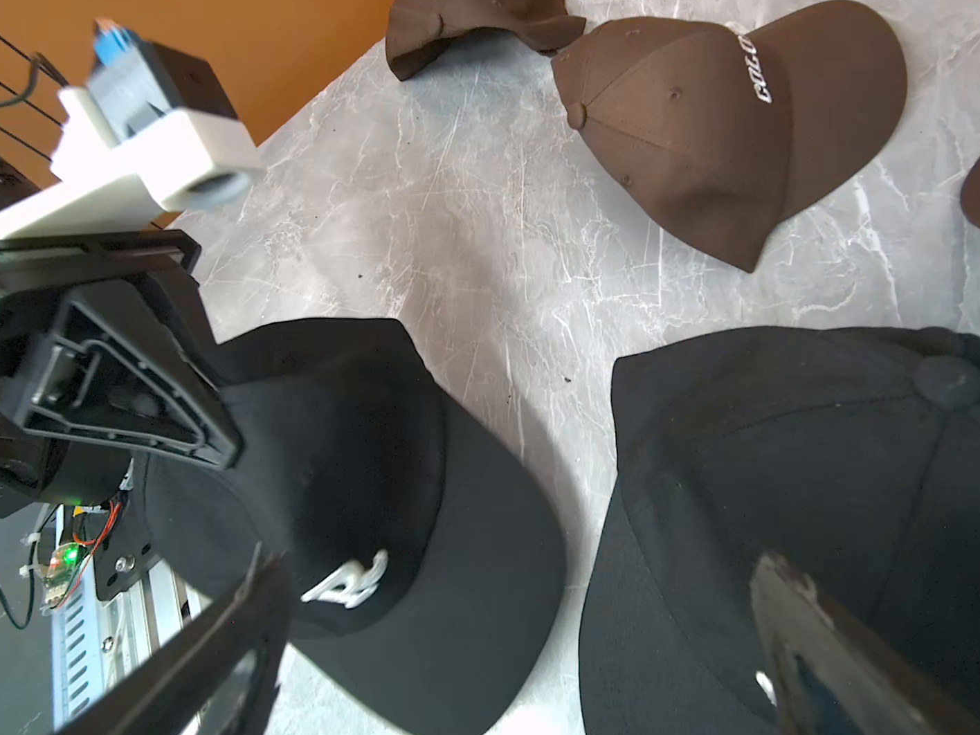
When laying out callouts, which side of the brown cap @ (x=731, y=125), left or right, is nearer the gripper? left
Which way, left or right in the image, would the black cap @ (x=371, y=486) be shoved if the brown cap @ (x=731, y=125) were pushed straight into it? left
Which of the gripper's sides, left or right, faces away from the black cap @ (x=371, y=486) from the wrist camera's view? right
